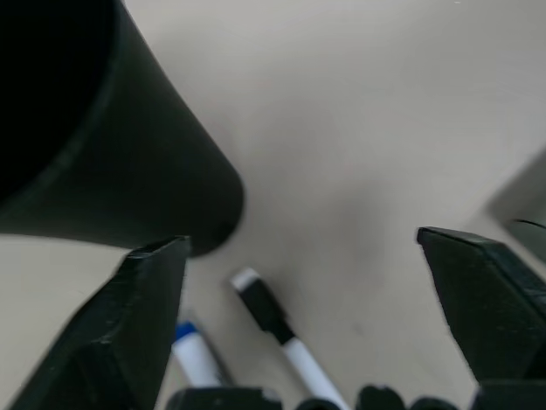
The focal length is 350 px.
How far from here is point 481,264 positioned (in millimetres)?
74

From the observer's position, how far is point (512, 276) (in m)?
0.067

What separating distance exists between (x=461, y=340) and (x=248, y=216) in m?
0.123

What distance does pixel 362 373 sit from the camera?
0.489 feet

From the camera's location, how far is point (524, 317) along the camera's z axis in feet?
0.205

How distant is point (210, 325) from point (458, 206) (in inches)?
5.21

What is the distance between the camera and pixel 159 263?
0.265 ft

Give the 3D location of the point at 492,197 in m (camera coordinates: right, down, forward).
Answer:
(0.100, -0.004, 0.156)

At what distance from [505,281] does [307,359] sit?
0.106 meters

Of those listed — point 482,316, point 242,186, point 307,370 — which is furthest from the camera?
point 242,186

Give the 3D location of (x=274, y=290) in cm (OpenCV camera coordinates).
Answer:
(0.1, 4.2, 17.1)

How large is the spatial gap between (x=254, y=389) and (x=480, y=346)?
53 millimetres

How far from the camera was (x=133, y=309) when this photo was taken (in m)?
0.064

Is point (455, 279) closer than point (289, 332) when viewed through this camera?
Yes

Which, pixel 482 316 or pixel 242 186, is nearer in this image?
pixel 482 316

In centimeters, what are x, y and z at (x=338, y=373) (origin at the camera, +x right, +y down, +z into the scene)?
(2.9, 7.5, 15.2)

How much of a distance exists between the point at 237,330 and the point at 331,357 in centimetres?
4.7

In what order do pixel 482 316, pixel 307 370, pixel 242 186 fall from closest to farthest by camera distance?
pixel 482 316 < pixel 307 370 < pixel 242 186

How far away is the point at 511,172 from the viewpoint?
0.156m

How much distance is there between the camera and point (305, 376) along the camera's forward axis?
5.99 inches

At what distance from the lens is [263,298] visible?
168mm

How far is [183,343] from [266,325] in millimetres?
41
